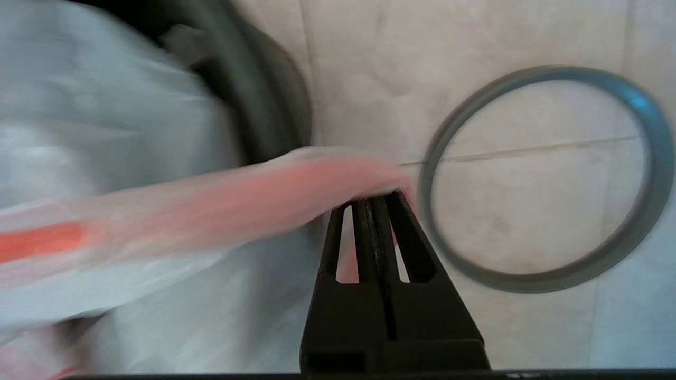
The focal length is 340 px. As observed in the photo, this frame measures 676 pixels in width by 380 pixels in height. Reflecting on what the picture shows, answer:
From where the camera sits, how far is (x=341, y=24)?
0.328 metres

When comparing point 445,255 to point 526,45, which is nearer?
point 526,45

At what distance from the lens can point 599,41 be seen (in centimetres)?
31.4

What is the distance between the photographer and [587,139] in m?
0.346

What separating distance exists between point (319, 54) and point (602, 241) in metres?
0.378

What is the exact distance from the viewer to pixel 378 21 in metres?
0.324

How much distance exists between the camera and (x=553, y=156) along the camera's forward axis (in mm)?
355

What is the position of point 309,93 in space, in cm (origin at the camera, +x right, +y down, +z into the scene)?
(-3.1, -10.2, 35.5)

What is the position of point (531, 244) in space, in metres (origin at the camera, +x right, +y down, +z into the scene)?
(0.223, 0.063, 0.391)

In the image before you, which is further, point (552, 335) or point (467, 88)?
point (552, 335)

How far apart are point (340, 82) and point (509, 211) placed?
0.234m

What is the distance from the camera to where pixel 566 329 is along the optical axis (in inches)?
16.80

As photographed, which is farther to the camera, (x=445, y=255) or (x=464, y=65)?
(x=445, y=255)

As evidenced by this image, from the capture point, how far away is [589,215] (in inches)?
14.69

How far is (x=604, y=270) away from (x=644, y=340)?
0.126m

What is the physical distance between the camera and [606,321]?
1.370ft

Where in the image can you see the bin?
(264, 106)

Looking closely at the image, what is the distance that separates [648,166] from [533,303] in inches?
7.75
